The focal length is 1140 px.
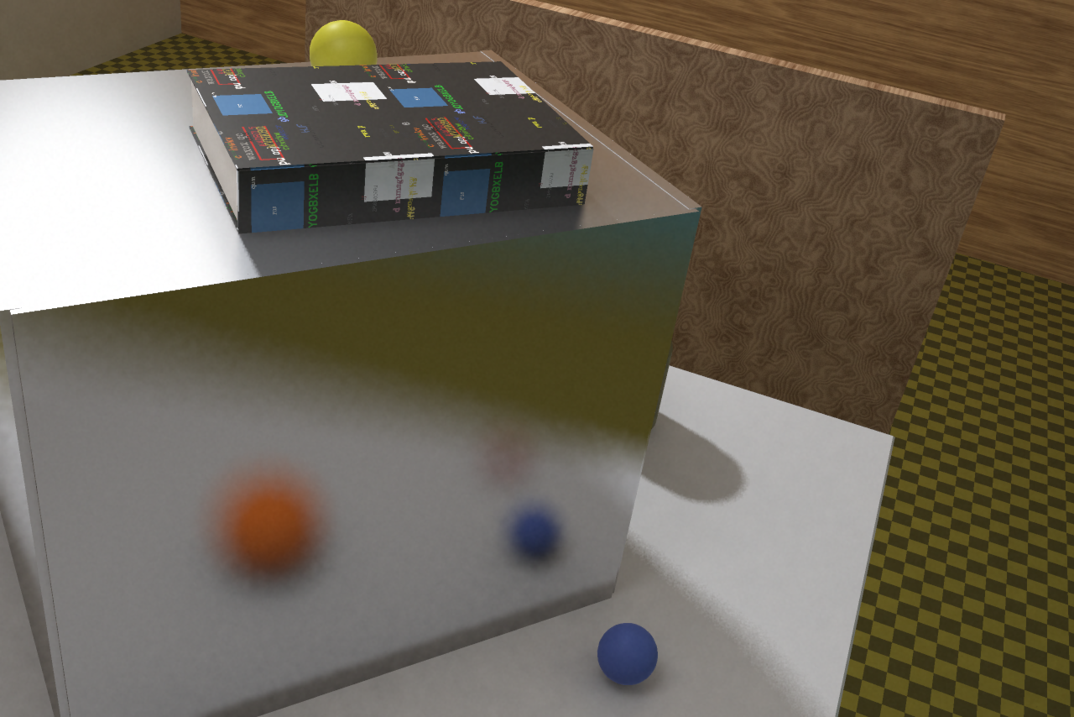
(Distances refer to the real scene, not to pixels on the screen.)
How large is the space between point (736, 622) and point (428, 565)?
247mm

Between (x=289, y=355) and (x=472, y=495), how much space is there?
171mm

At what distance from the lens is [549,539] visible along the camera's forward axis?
29.42 inches

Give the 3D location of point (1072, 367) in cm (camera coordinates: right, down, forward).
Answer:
(142.3, 2.3, 303.2)

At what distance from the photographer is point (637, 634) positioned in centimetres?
74.0

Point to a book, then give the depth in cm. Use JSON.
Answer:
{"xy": [382, 143], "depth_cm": 58.9}

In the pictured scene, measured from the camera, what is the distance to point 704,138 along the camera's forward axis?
119.8 cm

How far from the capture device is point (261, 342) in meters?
0.55

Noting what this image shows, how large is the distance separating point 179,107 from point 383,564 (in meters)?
0.30

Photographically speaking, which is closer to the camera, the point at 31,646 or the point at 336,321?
the point at 336,321

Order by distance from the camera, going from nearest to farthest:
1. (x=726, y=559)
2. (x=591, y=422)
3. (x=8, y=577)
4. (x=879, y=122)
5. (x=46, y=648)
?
(x=46, y=648)
(x=591, y=422)
(x=8, y=577)
(x=726, y=559)
(x=879, y=122)

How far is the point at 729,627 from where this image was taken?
0.81 m

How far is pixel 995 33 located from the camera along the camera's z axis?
3200 millimetres

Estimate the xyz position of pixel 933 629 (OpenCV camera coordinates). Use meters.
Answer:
(0.743, 0.507, 2.140)

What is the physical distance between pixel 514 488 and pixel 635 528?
8.34 inches

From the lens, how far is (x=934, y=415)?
2752 mm

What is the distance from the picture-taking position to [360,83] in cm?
65.5
